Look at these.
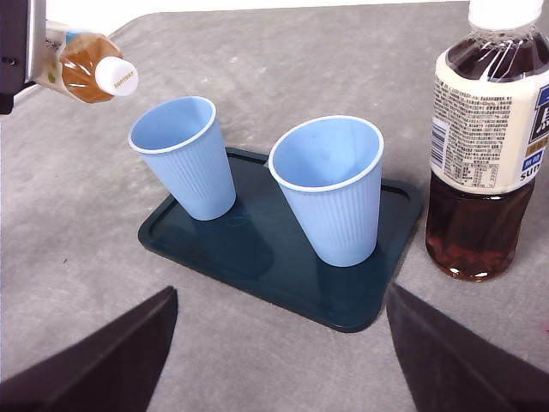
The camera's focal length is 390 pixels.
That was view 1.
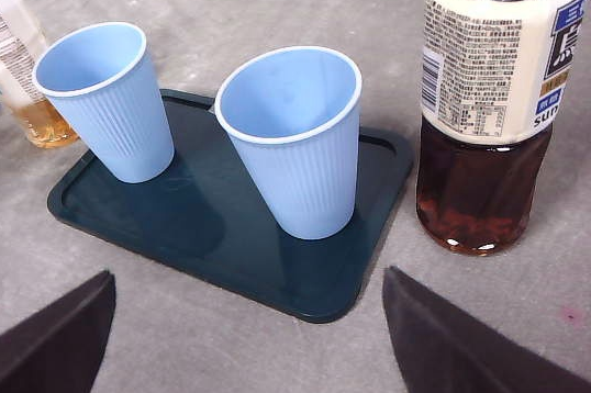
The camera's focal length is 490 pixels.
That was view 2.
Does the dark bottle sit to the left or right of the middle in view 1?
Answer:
right
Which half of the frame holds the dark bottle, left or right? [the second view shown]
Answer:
right
